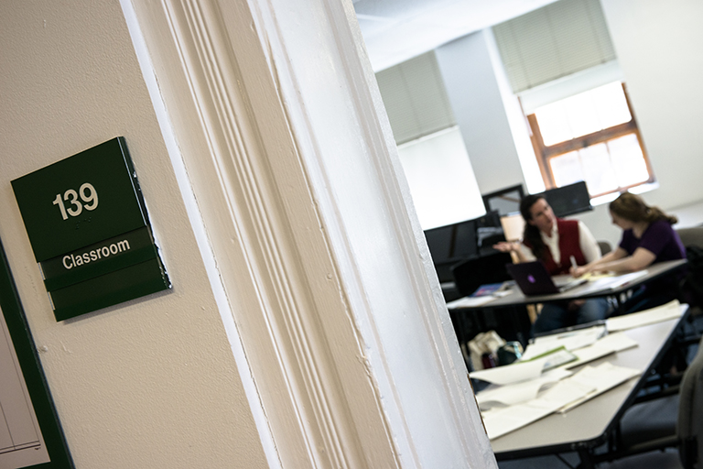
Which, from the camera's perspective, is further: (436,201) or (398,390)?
(436,201)

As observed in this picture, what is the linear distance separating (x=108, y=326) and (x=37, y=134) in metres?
0.27

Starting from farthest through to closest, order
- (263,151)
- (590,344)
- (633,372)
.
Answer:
(590,344) > (633,372) > (263,151)

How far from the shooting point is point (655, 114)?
6133 millimetres

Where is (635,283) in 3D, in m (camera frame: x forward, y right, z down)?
(3.53, 1.70, 0.29)

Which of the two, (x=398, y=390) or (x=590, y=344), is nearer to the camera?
(x=398, y=390)

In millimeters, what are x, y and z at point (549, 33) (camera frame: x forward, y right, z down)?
(6762, 2268, -2299)

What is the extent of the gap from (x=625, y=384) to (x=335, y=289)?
73.0 inches

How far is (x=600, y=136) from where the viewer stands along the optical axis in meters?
6.78

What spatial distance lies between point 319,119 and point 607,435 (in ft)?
5.24

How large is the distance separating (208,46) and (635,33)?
6.47m

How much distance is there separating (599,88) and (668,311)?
14.9ft

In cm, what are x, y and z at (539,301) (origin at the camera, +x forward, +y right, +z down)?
(398, 127, 45)

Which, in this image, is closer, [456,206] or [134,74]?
[134,74]

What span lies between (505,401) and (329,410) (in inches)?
69.9

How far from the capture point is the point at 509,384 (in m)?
2.47

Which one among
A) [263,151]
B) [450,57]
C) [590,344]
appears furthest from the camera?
[450,57]

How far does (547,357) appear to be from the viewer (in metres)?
2.58

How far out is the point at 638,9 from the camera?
6004 millimetres

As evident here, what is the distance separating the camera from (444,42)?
22.6 ft

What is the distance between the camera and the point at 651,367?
7.36ft

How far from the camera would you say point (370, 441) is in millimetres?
672

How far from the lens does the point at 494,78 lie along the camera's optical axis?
6801 mm
